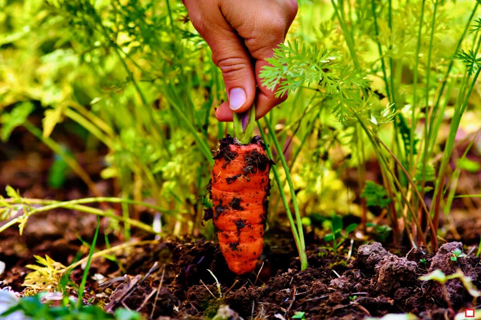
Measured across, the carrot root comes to 43 mm.
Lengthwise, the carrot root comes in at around 101 mm.
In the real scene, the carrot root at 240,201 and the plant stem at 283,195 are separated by 33 mm, point to point.
